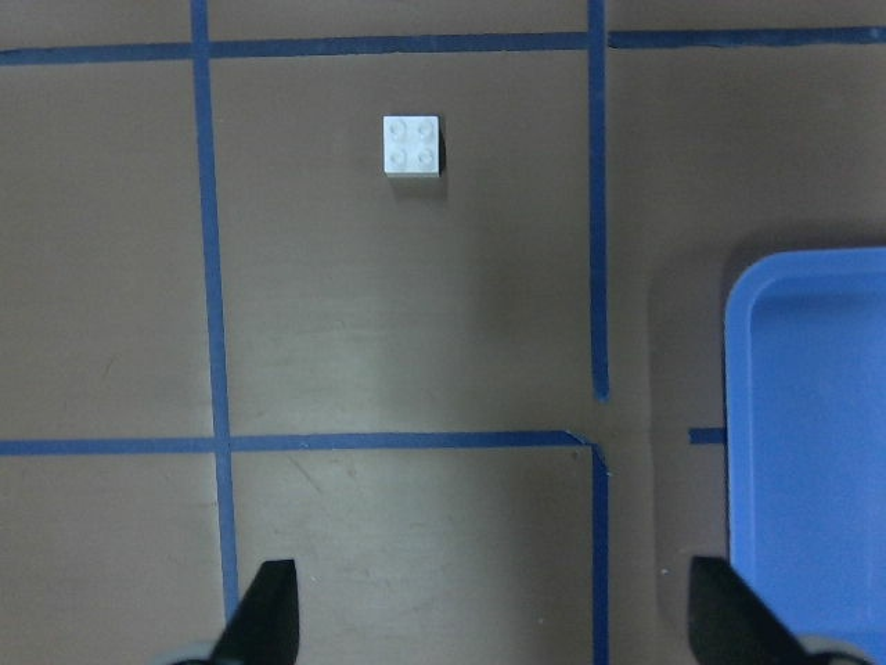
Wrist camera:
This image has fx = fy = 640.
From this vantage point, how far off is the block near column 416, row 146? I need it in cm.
37.7 cm
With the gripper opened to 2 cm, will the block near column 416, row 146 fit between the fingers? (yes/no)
no
